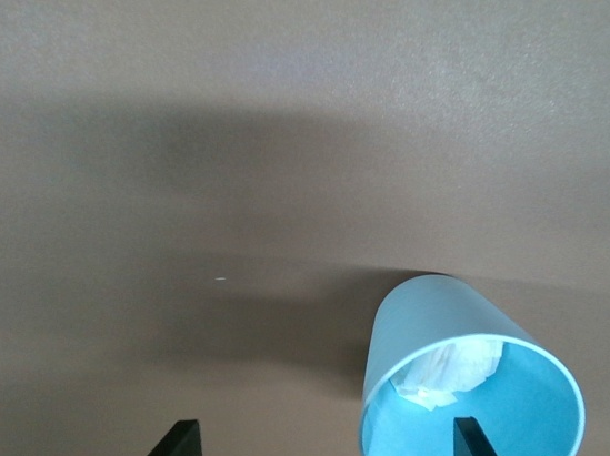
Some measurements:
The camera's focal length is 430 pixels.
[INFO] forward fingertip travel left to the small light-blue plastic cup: 0.3in
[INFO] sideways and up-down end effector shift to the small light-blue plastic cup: 3.1in right; 0.1in up
